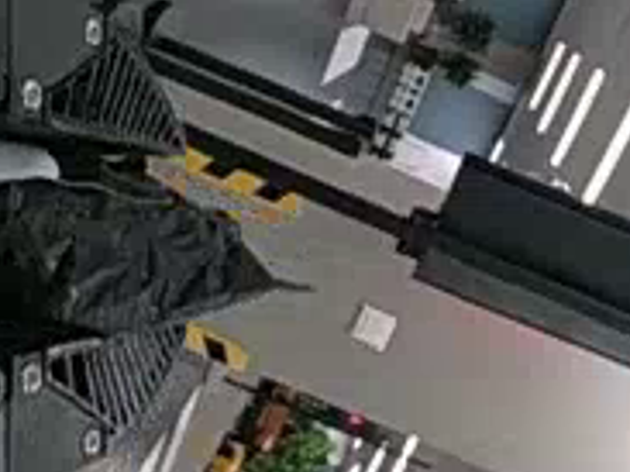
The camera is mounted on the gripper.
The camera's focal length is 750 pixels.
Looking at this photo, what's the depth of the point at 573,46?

About 950.3 cm from the camera.

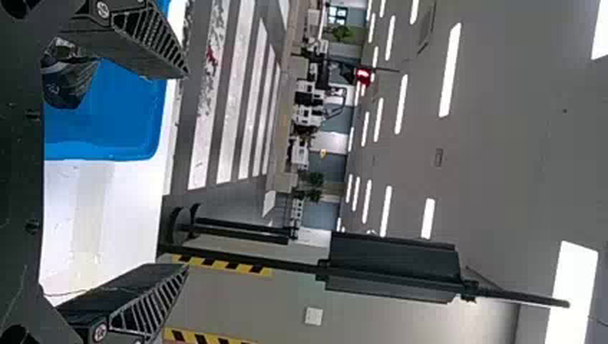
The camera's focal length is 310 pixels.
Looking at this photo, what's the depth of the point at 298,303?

About 227.8 cm from the camera.

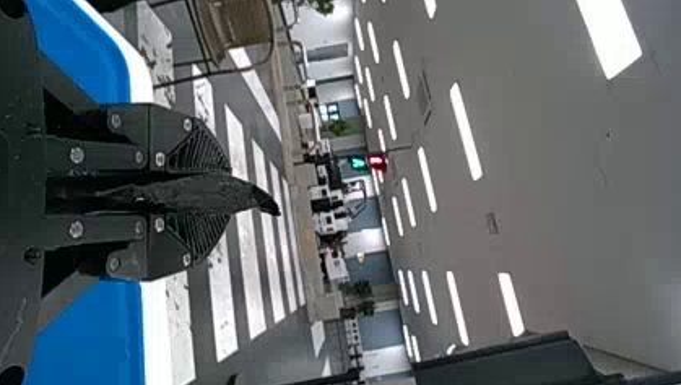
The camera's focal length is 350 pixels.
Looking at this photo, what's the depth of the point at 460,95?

About 422.0 cm from the camera.

